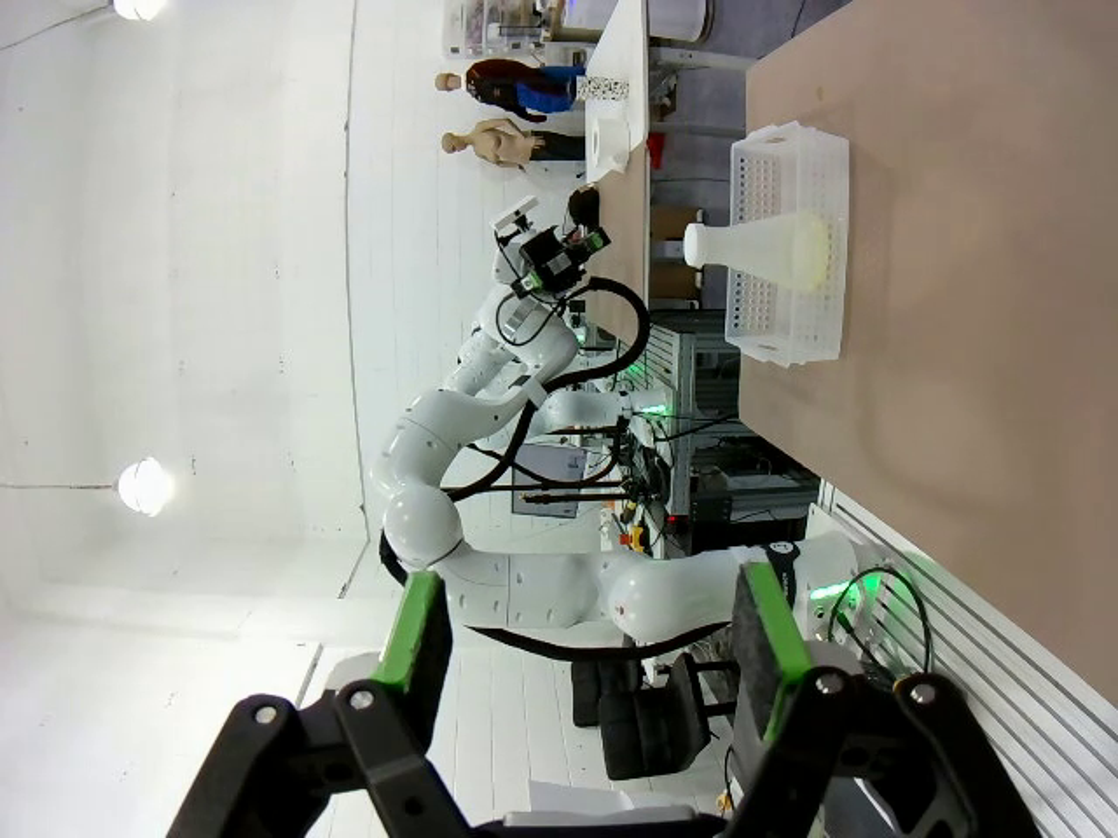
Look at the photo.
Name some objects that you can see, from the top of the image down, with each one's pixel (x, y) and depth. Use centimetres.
white plastic basket: [792, 166]; 77.5 cm
white plastic bottle: [821, 234]; 65.9 cm
black office chair: [661, 730]; 245.4 cm

